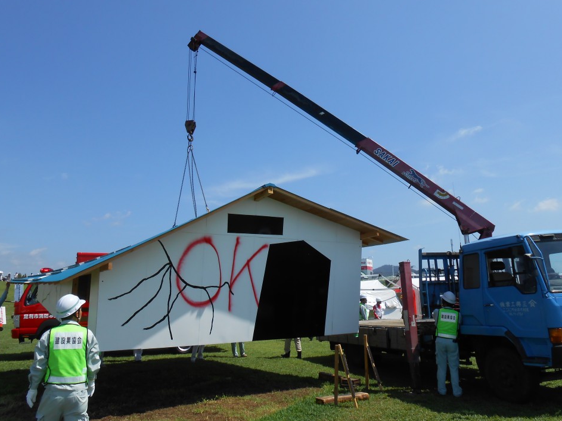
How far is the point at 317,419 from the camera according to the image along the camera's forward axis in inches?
289

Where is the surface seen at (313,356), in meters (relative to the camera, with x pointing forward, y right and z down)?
(14.98, 1.08, 4.85)

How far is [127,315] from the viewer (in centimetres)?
834

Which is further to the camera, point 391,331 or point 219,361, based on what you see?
point 219,361

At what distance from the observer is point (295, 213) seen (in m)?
10.5

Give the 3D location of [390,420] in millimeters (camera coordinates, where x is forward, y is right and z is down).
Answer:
(7132, 1711, 3305)

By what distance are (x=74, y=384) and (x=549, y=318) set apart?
7073 millimetres

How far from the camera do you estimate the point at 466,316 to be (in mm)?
9238

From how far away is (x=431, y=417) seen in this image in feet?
23.8

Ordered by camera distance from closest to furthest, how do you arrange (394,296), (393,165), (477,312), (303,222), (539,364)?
1. (539,364)
2. (477,312)
3. (303,222)
4. (393,165)
5. (394,296)

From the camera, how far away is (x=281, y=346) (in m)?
18.5

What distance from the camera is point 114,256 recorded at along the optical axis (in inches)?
313

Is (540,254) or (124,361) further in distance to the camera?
(124,361)

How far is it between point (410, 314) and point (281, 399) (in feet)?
10.4

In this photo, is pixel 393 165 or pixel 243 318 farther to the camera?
pixel 393 165

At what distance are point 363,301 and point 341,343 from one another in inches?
134

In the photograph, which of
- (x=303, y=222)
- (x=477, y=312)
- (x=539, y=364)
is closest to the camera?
(x=539, y=364)

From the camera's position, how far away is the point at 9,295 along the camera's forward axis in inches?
1705

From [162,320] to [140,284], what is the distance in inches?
31.9

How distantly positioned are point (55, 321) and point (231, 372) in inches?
230

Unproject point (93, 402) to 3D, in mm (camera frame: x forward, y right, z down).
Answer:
(8855, -3703, 3798)

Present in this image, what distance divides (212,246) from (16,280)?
464 cm

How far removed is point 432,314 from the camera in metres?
11.3
